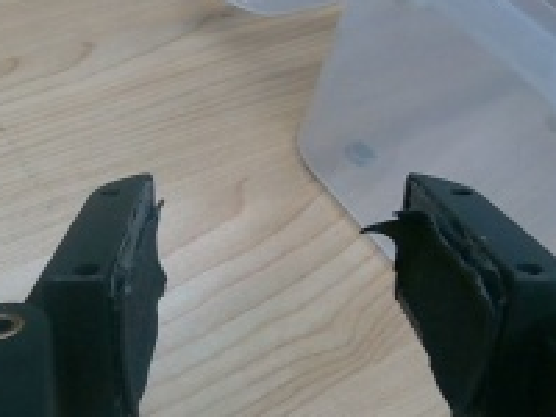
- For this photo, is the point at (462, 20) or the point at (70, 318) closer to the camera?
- The point at (70, 318)
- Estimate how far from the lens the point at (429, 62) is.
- About 18.7cm
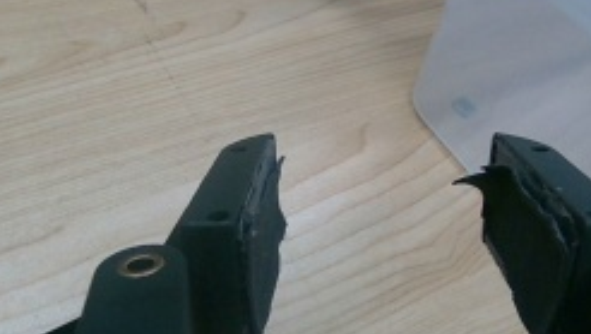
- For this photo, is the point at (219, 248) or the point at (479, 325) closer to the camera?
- The point at (219, 248)
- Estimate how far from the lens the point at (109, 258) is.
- About 7.7cm
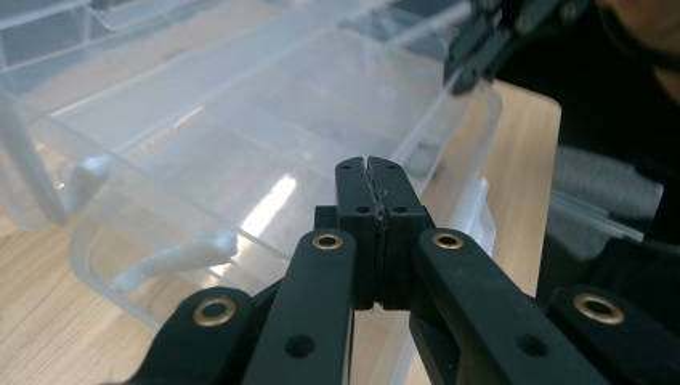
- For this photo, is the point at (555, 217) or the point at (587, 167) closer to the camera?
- The point at (555, 217)
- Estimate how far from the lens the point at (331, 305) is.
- About 5.8cm
